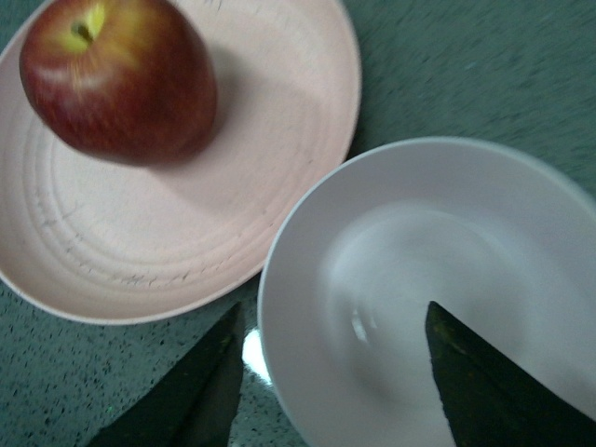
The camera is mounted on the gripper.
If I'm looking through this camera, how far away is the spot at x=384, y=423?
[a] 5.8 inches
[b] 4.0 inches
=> [a]
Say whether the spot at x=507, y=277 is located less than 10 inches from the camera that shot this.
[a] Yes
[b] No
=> [a]
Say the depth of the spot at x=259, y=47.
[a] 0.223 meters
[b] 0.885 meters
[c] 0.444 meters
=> [a]
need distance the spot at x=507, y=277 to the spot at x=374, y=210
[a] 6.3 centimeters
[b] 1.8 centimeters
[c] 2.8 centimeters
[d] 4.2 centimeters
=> [a]
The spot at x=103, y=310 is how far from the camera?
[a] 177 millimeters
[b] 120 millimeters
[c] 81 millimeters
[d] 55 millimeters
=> [a]
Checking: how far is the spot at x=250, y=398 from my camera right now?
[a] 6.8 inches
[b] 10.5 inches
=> [a]
